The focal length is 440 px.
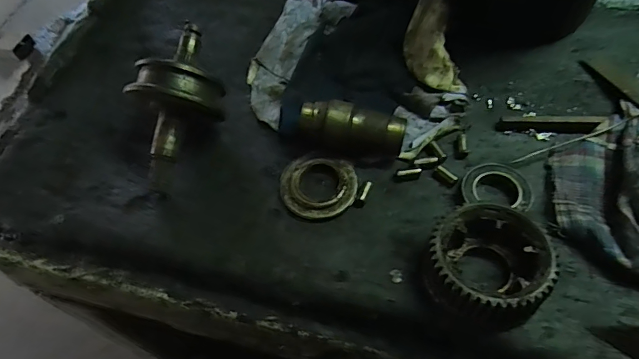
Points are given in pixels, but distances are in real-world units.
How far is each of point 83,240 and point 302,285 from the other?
14.9 cm

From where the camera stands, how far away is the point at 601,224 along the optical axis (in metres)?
0.25

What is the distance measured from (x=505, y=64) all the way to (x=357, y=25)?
114mm

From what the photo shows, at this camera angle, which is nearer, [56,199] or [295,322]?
[295,322]

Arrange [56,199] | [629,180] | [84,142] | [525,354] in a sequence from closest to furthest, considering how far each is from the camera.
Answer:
[525,354]
[629,180]
[56,199]
[84,142]

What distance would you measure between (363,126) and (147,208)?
0.15m

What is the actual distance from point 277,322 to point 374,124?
13.7 cm

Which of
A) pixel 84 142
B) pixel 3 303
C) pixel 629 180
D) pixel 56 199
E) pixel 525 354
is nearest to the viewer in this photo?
pixel 525 354

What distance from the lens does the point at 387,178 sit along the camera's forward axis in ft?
0.95

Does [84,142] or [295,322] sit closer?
[295,322]

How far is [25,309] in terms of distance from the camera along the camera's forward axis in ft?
3.89

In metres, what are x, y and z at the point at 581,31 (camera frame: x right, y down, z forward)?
(0.199, -0.112, 0.335)

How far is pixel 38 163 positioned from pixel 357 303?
241 millimetres

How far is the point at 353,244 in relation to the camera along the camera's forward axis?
0.27m

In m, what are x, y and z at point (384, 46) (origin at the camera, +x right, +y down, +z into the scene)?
(0.047, -0.096, 0.321)

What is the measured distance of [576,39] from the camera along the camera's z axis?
1.093 ft

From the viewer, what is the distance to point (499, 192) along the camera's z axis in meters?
0.28

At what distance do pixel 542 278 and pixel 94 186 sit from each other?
0.918 ft

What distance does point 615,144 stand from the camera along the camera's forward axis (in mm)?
279

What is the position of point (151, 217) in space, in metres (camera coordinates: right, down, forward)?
(-0.110, 0.025, 0.285)

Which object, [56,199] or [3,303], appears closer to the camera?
[56,199]

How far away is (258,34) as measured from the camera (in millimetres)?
365

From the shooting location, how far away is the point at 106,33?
1.210 ft
